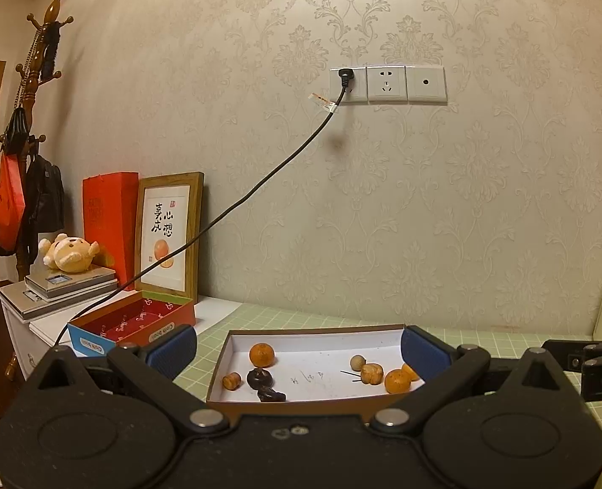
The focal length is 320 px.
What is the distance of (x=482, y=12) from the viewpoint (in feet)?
1.619

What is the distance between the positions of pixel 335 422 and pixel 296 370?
0.470 metres

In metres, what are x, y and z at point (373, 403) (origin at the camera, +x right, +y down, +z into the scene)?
(0.091, 0.198, 0.351)

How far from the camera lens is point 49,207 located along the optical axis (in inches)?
38.42

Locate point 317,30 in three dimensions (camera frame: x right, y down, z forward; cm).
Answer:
(4.0, -52.7, 64.6)

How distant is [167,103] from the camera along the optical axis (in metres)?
0.842

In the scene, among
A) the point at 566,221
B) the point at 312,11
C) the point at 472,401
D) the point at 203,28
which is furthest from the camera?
the point at 203,28

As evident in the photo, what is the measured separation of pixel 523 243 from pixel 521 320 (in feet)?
0.583

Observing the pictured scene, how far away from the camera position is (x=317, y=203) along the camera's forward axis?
72.2cm

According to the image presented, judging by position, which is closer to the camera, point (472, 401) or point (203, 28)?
point (472, 401)

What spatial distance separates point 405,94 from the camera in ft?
1.972

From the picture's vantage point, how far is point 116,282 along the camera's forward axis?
0.870 metres

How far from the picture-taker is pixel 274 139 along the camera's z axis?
73.3 cm

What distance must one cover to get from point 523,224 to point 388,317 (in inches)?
14.82

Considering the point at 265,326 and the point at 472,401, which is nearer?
the point at 472,401

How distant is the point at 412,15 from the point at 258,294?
80.4 centimetres

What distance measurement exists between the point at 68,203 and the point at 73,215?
3.09 inches

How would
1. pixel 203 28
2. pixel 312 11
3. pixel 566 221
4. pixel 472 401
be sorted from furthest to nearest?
pixel 203 28, pixel 312 11, pixel 566 221, pixel 472 401

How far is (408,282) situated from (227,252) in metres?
0.467

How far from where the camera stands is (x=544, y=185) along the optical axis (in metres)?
0.522

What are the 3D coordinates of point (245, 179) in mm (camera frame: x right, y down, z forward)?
(-140, -164, 779)

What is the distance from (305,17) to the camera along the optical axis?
650 millimetres

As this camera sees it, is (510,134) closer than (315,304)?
Yes
